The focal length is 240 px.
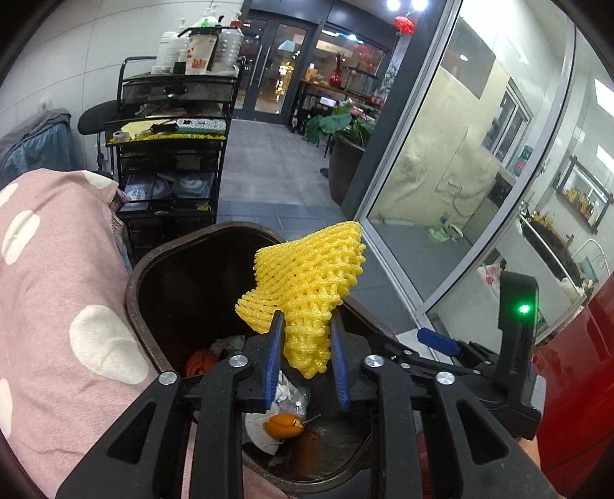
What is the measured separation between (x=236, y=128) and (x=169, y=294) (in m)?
3.540

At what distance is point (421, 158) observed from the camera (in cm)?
137.6

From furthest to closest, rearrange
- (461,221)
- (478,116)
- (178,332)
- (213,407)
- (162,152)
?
(461,221), (478,116), (162,152), (178,332), (213,407)

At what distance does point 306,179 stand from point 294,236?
1.151 meters

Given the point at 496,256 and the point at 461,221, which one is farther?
the point at 461,221

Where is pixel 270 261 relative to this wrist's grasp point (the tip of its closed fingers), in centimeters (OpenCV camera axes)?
(-2.6, -3.2, 3.0)

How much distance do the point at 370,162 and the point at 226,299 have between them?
1338 mm

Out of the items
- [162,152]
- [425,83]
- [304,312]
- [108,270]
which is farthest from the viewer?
[425,83]

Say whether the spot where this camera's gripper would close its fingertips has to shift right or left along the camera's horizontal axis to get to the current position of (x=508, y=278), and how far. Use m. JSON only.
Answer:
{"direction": "right", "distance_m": 0.129}

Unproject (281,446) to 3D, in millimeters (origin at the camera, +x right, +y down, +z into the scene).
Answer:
(-46, 329, 311)

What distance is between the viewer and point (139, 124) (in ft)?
1.283

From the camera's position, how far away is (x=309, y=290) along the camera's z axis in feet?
0.391

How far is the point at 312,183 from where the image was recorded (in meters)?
2.283

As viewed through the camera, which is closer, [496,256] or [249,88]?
[496,256]

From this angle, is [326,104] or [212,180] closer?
[212,180]

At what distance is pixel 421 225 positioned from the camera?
6.145 feet

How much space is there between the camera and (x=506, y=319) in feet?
0.351

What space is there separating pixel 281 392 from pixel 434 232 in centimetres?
192.8

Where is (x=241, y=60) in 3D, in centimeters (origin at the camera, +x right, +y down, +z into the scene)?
(-17.6, -51.7, 44.0)

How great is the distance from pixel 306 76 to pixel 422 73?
3.080 meters

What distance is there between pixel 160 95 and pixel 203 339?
0.609 m

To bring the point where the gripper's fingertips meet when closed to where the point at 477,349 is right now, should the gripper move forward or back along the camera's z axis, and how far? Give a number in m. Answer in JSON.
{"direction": "forward", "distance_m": 0.049}

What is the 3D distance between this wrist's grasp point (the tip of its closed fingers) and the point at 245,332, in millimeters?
378

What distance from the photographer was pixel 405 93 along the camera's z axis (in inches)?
40.38

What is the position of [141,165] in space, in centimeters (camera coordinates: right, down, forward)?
(-51.4, -28.5, 55.3)

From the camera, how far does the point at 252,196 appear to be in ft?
5.897

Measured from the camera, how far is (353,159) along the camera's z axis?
169.6cm
